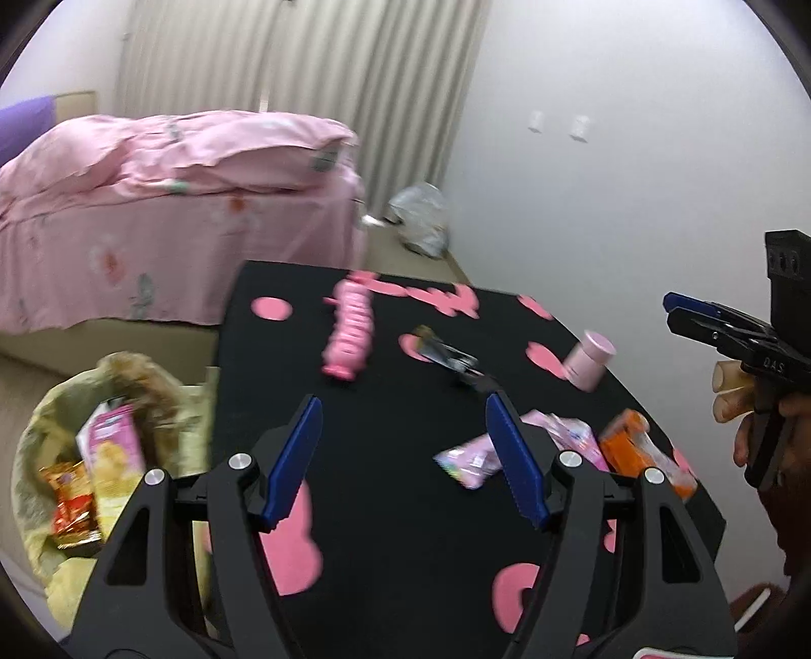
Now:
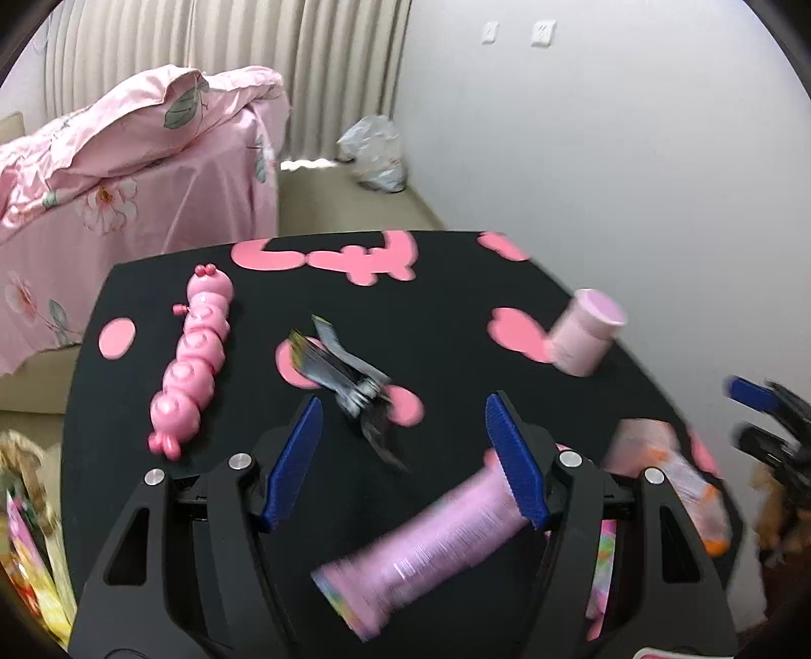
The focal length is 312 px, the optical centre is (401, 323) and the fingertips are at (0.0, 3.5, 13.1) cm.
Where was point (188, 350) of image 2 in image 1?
[354, 323]
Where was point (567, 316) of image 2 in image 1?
[576, 348]
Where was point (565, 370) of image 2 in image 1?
[576, 385]
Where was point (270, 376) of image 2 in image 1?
[397, 352]
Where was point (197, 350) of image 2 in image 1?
[361, 324]
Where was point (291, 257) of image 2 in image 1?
[396, 288]
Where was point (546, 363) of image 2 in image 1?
[564, 379]
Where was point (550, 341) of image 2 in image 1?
[565, 368]
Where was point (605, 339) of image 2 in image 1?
[601, 364]
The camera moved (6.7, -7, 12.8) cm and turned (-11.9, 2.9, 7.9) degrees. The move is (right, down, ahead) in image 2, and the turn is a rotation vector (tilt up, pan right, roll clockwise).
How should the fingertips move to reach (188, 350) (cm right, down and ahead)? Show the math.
Match in image 1: (354, 323)
Lens distortion: too large to triangulate
Depth ≈ 15.8 cm
Right of the camera ≈ -13.1 cm
Down from the camera ≈ 1.7 cm
From the fingertips = (right, down, depth) − fingertips = (-13.1, 1.7, 15.8) − (0.0, 3.5, 13.1) = (-13.1, -1.8, 2.7) cm
Between the fingers? no
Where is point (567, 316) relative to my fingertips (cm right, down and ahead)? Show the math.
Match in image 1: (576, 348)
Lens distortion: significant, but it mostly cancels in the depth
With the camera's turn undone = (576, 348) rotated by (11.9, -2.9, -7.9) degrees = (555, 260)
Parallax in y = 260 − 316 = -56 px
Pixels from centre = 260 − 323 = -63 px
Depth = (focal length × move down − pixels from centre × move ahead) ÷ parallax = (312 × (-7) − (-63) × 12.8) ÷ (-56) = (-2184 − (-806.4)) ÷ (-56) = -1377.6 ÷ (-56) = 24.6 cm
Right of the camera ≈ 14.6 cm
Down from the camera ≈ -0.6 cm
From the fingertips = (right, down, depth) − fingertips = (14.6, -0.6, 24.6) − (0.0, 3.5, 13.1) = (14.6, -4.1, 11.5) cm
Between the fingers? no
